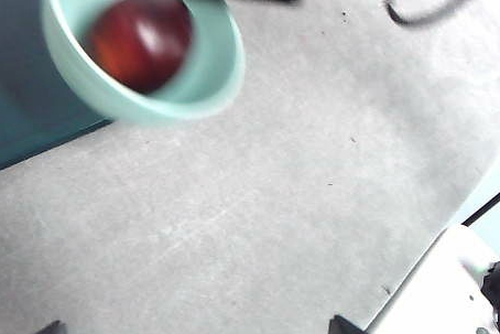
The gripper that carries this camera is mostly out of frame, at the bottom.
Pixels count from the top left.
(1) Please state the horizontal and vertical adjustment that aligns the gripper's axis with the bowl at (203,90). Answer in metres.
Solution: 0.001 m right, then 0.030 m up
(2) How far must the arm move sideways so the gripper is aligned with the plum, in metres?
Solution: 0.037 m left
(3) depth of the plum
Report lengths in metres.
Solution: 0.322 m
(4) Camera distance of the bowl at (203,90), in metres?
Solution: 0.335 m
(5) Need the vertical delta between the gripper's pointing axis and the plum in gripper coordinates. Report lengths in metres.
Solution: 0.064 m up
